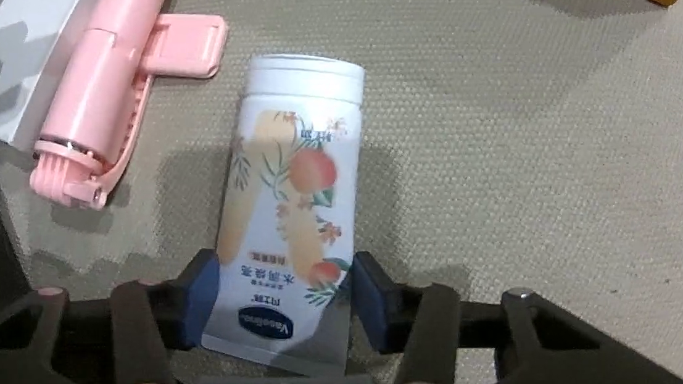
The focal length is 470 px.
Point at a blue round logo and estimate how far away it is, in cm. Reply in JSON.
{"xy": [261, 320], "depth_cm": 11.9}
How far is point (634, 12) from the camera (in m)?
0.157
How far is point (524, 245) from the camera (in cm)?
13.5
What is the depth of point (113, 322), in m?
0.076
